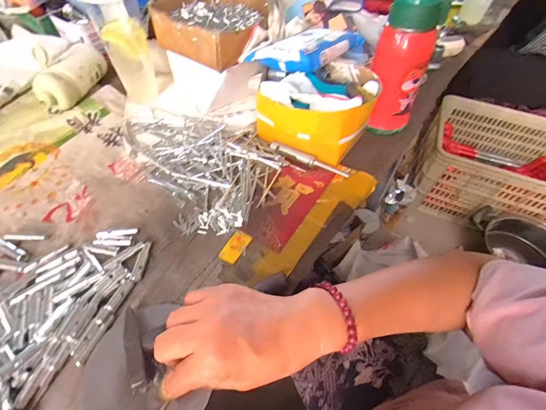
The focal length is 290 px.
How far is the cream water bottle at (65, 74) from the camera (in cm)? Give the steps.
Edges: (41, 103), (99, 51)
Physical size across the view ≈ 14.6 cm
Apparent size = sqrt((99 - 41)^2 + (103 - 51)^2) = 78 px
Distance from the camera = focal length * physical size / apparent size = 290 * 14.6 / 78 = 54.3 cm
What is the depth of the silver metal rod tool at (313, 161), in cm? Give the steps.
Edges: (269, 145), (349, 175)
Physical size across the view ≈ 13.4 cm
Apparent size = sqrt((349 - 269)^2 + (175 - 145)^2) = 85 px
Distance from the camera = focal length * physical size / apparent size = 290 * 13.4 / 85 = 45.7 cm
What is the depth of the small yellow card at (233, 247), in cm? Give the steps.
Edges: (245, 233), (224, 262)
Physical size across the view ≈ 4.7 cm
Apparent size = sqrt((245 - 224)^2 + (262 - 233)^2) = 36 px
Distance from the camera = focal length * physical size / apparent size = 290 * 4.7 / 36 = 37.9 cm
